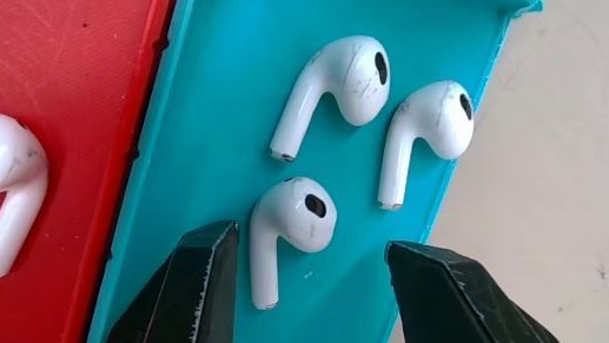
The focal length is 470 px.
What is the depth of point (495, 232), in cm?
12.8
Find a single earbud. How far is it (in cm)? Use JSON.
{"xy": [286, 226], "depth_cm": 9.6}
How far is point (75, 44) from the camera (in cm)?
8.8
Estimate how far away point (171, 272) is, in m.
0.074
